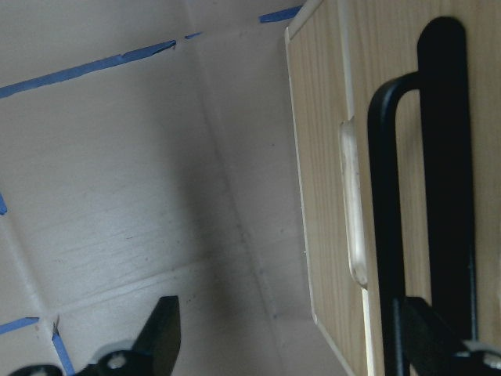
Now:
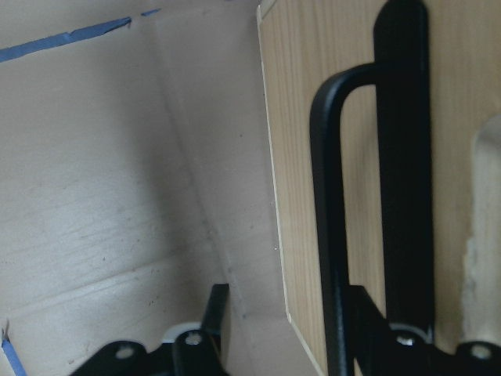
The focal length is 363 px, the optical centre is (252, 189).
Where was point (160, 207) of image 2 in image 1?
[198, 211]
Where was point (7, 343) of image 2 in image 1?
[57, 336]
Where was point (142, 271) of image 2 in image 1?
[181, 271]
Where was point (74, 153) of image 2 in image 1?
[123, 162]
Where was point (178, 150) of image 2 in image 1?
[216, 159]
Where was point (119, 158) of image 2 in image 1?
[162, 166]
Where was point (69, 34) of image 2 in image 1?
[122, 55]
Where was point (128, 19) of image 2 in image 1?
[173, 41]
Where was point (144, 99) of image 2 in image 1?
[186, 112]
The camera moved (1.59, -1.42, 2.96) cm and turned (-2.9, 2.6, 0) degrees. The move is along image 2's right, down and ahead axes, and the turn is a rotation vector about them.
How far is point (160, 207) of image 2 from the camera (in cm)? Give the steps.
Match in image 1: (198, 211)
Lens distortion: small
Without the rotation = (198, 211) rotated by (2.9, -2.6, 0) degrees = (181, 193)
Parallax in x = 181 - 160 = 21 px
Pixels from centre = 181 - 252 = -71 px
Depth = (focal length * move right - pixels from centre * move ahead) / parallax = (363 * 1.59 - (-71) * 2.96) / 21 = (577.17 - (-210.16)) / 21 = 787.33 / 21 = 37.5 cm
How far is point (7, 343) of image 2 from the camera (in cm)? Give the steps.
Match in image 1: (57, 336)
Lens distortion: small
Without the rotation = (57, 336) rotated by (2.9, -2.6, 0) degrees = (39, 318)
Parallax in x = 39 - 7 = 32 px
Pixels from centre = 39 - 252 = -213 px
Depth = (focal length * move right - pixels from centre * move ahead) / parallax = (363 * 1.59 - (-213) * 2.96) / 32 = (577.17 - (-630.48)) / 32 = 1207.65 / 32 = 37.7 cm
